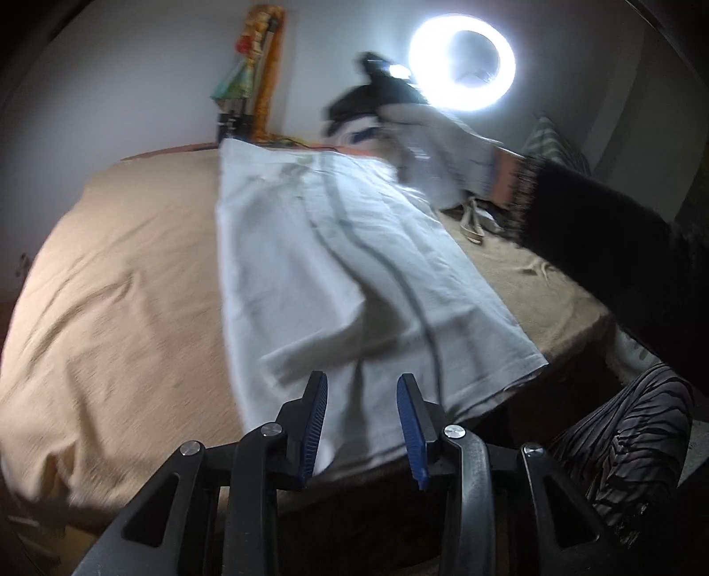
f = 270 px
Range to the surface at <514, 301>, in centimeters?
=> 31.8 cm
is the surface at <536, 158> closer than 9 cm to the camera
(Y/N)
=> N
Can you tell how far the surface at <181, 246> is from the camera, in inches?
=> 9.0 in
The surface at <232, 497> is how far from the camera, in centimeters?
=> 4.5 cm
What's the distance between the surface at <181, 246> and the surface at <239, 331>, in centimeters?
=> 12.8 cm
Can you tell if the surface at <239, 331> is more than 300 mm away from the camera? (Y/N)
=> N
